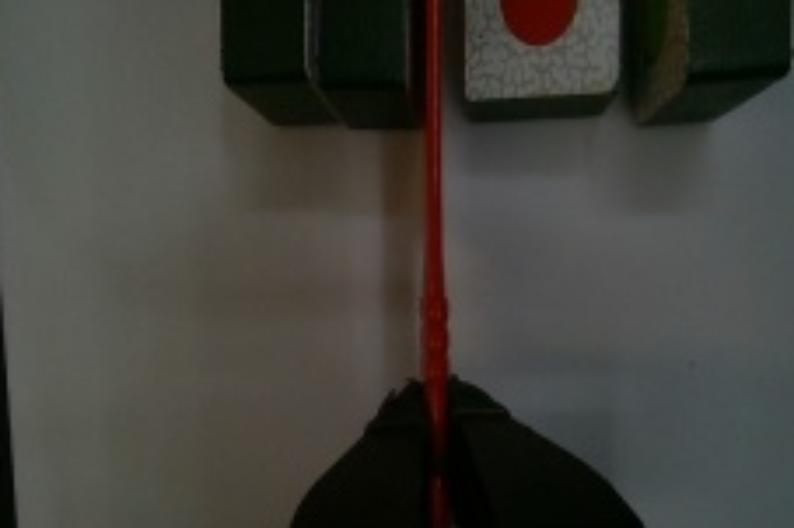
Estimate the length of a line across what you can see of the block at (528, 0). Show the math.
Physical size ≈ 3.2 cm
Edges: (466, 0), (617, 0)
Apparent size = 617 - 466 = 151 px
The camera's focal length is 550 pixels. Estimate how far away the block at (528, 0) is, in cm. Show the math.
Distance from the camera = focal length * physical size / apparent size = 550 * 3.2 / 151 = 11.7 cm
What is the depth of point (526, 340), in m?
0.151
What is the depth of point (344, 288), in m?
0.155
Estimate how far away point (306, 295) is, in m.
0.156
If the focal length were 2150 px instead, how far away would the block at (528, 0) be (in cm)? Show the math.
Distance from the camera = focal length * physical size / apparent size = 2150 * 3.2 / 151 = 45.6 cm
